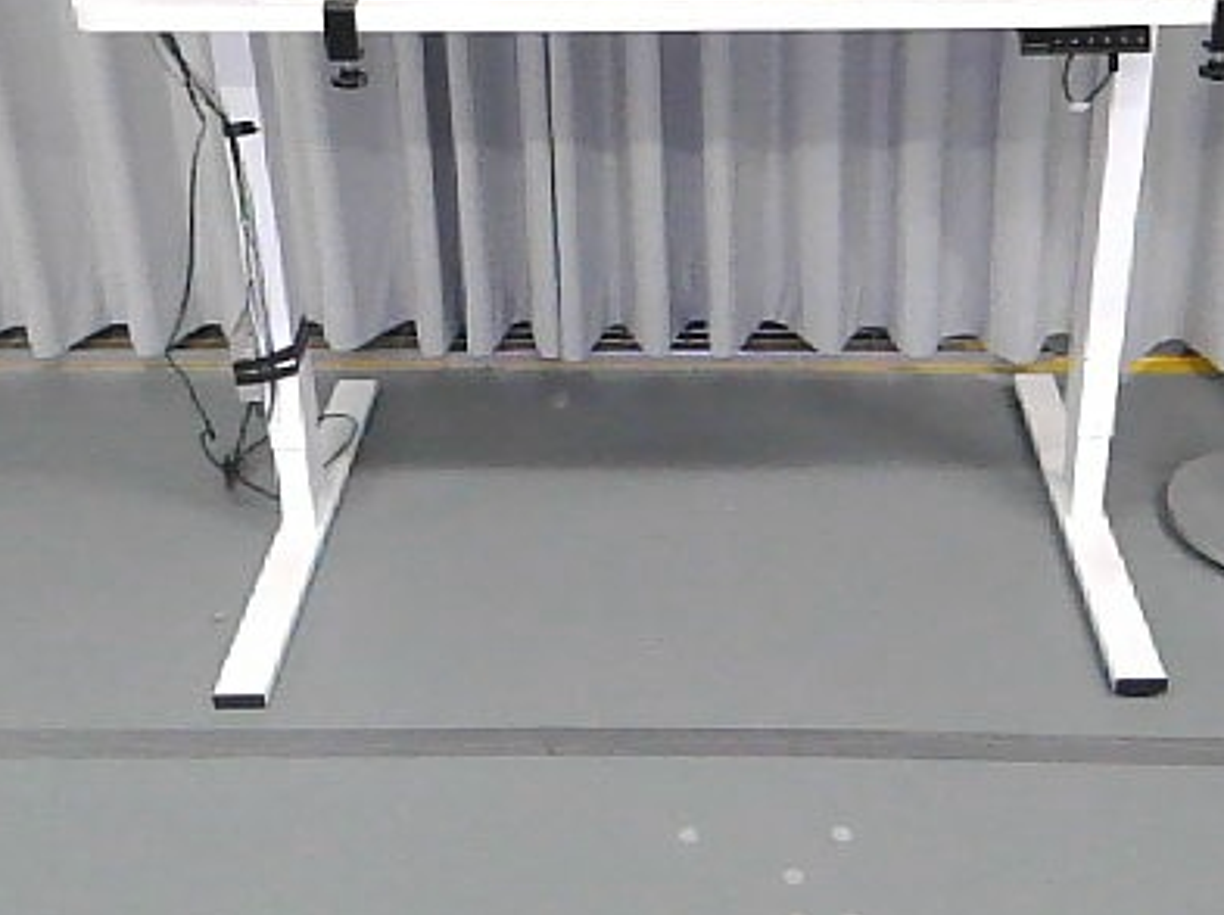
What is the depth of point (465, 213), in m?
2.34
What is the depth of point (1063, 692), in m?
1.85
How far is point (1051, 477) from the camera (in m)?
2.16
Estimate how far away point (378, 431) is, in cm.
232.3
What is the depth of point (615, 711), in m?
1.79
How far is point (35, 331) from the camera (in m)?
2.52
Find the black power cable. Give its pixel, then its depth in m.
(278, 350), 1.954 m
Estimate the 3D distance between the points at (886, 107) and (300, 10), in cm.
105.1
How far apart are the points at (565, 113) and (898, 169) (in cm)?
51.1
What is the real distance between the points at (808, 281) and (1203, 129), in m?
0.65
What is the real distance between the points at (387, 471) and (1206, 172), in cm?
131.0
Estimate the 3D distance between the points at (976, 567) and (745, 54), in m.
0.81
